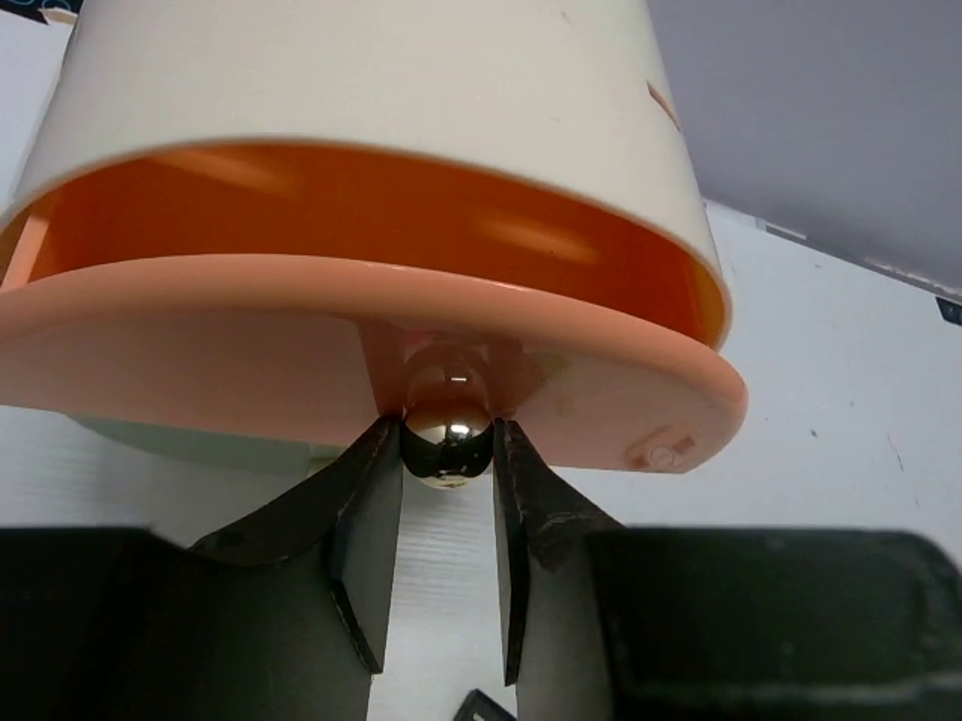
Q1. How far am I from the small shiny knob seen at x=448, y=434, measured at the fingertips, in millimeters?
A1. 17

